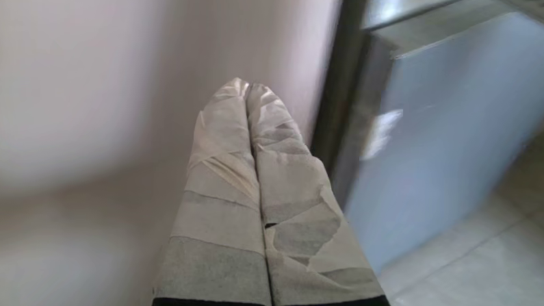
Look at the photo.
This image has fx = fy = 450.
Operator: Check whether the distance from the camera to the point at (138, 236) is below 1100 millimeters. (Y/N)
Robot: Y.
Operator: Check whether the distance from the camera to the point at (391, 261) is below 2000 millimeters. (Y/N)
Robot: Y.
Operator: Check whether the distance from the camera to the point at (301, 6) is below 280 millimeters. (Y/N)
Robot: N.
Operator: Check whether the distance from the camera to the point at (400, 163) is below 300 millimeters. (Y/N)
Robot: N.
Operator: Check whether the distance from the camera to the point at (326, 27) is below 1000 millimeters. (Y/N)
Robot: Y.
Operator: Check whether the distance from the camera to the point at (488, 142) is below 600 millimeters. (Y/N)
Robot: N.
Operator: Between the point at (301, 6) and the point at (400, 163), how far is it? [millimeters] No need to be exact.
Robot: About 383 millimeters.
